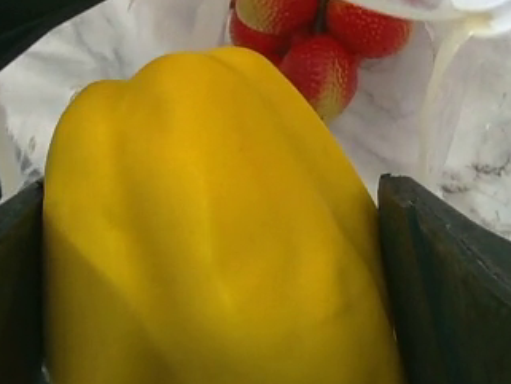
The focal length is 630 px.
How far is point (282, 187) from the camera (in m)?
0.114
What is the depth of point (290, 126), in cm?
12.9
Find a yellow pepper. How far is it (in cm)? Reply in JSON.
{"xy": [218, 336], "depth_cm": 10.1}
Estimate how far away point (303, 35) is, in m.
0.284
